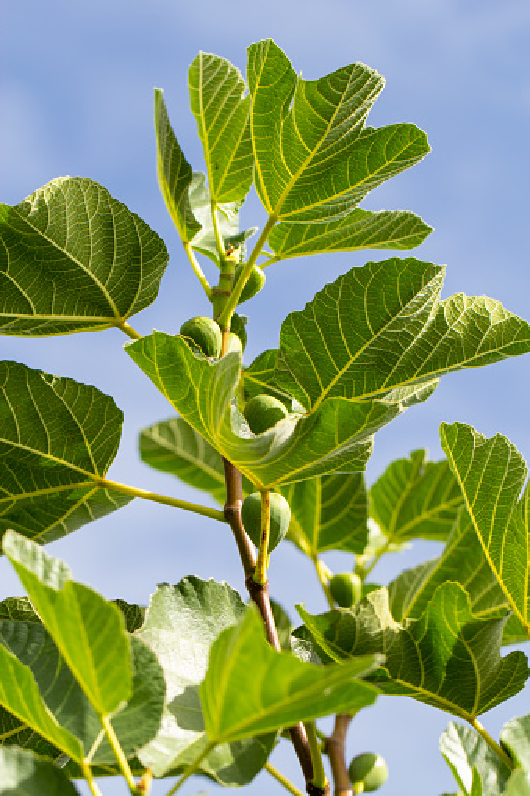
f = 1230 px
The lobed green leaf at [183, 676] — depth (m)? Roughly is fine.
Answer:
0.72 m.
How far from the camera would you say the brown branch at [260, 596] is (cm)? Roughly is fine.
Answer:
78 cm.
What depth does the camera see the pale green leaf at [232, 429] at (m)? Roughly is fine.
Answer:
0.75 m.
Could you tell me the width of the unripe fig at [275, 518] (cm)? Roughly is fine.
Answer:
3 cm.
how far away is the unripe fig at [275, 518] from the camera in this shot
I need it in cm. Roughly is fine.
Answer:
79 cm.
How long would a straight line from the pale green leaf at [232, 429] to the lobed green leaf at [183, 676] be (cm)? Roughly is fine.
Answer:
15 cm.
